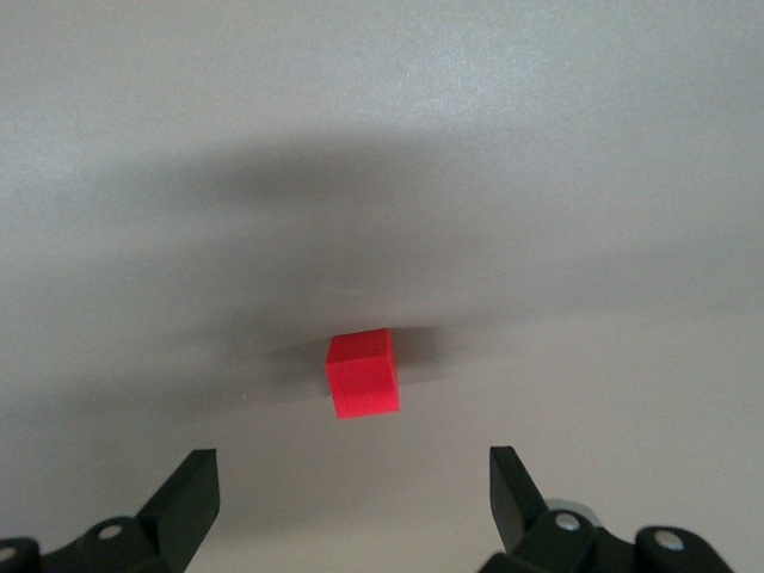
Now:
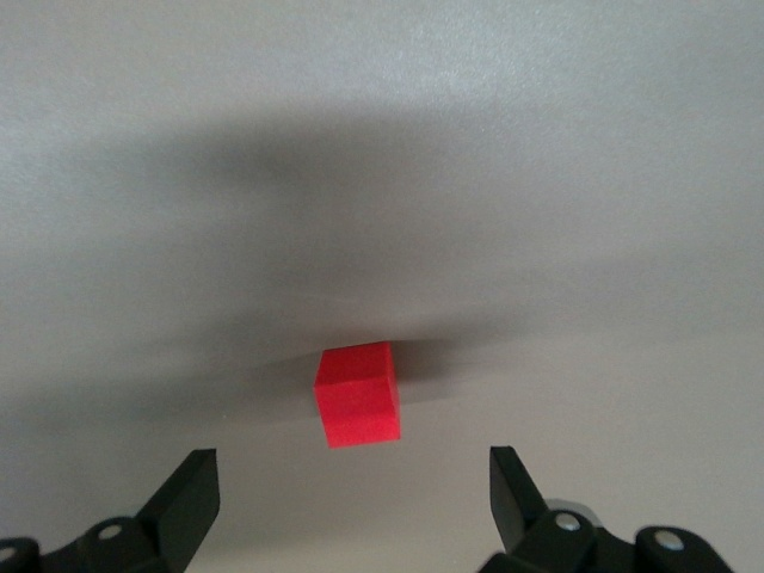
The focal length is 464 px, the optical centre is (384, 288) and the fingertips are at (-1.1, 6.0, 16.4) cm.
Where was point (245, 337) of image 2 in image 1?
[261, 327]
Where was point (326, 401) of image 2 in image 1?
[335, 376]
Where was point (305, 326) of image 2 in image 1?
[316, 315]
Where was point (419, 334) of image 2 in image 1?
[417, 322]
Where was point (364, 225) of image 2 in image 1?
[368, 227]
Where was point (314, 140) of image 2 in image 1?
[326, 155]
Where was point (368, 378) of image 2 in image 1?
[373, 356]
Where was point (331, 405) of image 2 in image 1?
[340, 380]
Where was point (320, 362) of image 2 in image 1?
[330, 345]
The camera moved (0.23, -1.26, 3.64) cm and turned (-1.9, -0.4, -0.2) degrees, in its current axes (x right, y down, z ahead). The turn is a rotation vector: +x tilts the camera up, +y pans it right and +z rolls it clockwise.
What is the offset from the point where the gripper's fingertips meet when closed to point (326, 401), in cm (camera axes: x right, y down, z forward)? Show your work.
Same point in image 1: (335, 376)
Lens distortion: small
With the camera's turn undone = (335, 376) rotated by (1.9, 0.4, 0.2) degrees = (338, 360)
Disparity in y = 360 - 401 = -41 px
Pixels from centre = 360 - 288 = 72 px
Depth = (focal length * move down - pixels from centre * move ahead) / disparity = (464 * (-1.26) - 72 * 3.64) / (-41) = (-584.64 - 262.08) / (-41) = -846.72 / (-41) = 20.7 cm
Right of the camera = (x - centre x) * depth / focal length = (326 - 384) * 20.7 / 464 = -2.6 cm
Down from the camera = (y - centre y) * depth / focal length = (401 - 288) * 20.7 / 464 = 5.0 cm
Offset = (right, down, depth) - fingertips = (-2.6, 5.0, 20.7) - (-1.1, 6.0, 16.4) = (-1.5, -1.0, 4.3) cm
If I closed now, would that point be between the fingertips? no
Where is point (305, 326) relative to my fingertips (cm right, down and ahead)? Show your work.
Same point in image 1: (316, 315)
Lens distortion: small
With the camera's turn undone = (316, 315) rotated by (1.9, 0.4, 0.2) degrees = (319, 299)
Disparity in y = 299 - 326 = -27 px
Pixels from centre = 299 - 288 = 11 px
Depth = (focal length * move down - pixels from centre * move ahead) / disparity = (464 * (-1.26) - 11 * 3.64) / (-27) = (-584.64 - 40.04) / (-27) = -624.68 / (-27) = 23.1 cm
Right of the camera = (x - centre x) * depth / focal length = (305 - 384) * 23.1 / 464 = -3.9 cm
Down from the camera = (y - centre y) * depth / focal length = (326 - 288) * 23.1 / 464 = 1.9 cm
Offset = (right, down, depth) - fingertips = (-3.9, 1.9, 23.1) - (-1.1, 6.0, 16.4) = (-2.8, -4.1, 6.7) cm
If I closed now, would that point be between the fingertips? no
